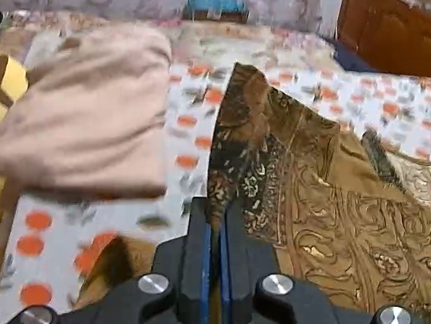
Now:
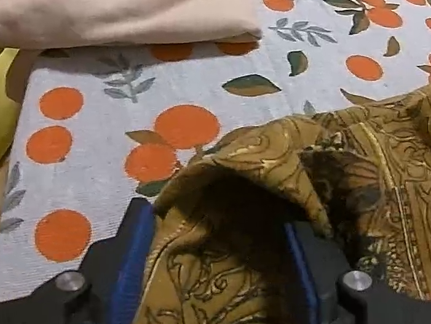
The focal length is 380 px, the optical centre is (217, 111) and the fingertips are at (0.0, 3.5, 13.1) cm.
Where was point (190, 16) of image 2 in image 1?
[121, 174]
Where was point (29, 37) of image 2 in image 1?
[18, 177]
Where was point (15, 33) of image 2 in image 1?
[10, 173]
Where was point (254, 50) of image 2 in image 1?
[160, 198]
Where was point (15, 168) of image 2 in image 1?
[10, 255]
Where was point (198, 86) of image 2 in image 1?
[121, 220]
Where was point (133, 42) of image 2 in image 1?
[84, 189]
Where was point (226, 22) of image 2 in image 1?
[143, 180]
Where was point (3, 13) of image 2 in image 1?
[3, 159]
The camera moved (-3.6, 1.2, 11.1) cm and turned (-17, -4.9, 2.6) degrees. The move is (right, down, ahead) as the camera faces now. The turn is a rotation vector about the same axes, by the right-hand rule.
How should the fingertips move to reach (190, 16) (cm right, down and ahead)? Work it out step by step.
Match in image 1: (121, 174)
Lens distortion: too large to triangulate
Depth ≈ 18.5 cm
Right of the camera = (x - centre x) * depth / focal length = (190 - 217) * 18.5 / 380 = -1.3 cm
Down from the camera = (y - centre y) * depth / focal length = (16 - 111) * 18.5 / 380 = -4.6 cm
Offset = (right, down, depth) - fingertips = (-1.3, -4.6, 18.5) - (0.0, 3.5, 13.1) = (-1.3, -8.1, 5.4) cm
Between the fingers? no
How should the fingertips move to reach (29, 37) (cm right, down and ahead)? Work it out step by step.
Match in image 1: (18, 177)
Lens distortion: too large to triangulate
Depth ≈ 17.0 cm
Right of the camera ≈ -9.4 cm
Down from the camera ≈ -3.6 cm
Offset = (right, down, depth) - fingertips = (-9.4, -3.6, 17.0) - (0.0, 3.5, 13.1) = (-9.4, -7.1, 3.9) cm
Between the fingers? no
